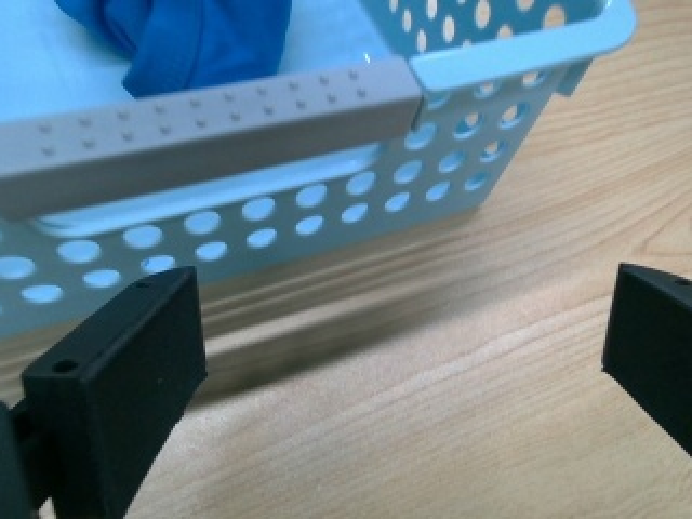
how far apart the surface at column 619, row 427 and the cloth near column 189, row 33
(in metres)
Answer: 0.188 metres
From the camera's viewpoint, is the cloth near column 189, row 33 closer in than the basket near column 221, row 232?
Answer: no
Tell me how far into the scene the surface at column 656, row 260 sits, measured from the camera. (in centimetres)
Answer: 17.9 centimetres
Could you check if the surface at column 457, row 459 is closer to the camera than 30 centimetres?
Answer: yes
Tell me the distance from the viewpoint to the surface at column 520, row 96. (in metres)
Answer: 0.125 metres
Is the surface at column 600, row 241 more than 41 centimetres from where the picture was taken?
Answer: no
